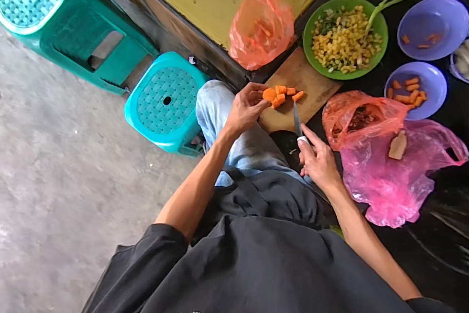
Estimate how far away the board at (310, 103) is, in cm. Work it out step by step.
Opposite edges: (316, 71), (265, 130)
Real size ≈ 22.5 cm
Size in pixels = √((316 - 265)² + (130 - 71)²) = 78 px
Focal length ≈ 230 px
Distance from the camera = focal length × real size / size in pixels = 230 × 22.5 / 78 = 66.3 cm
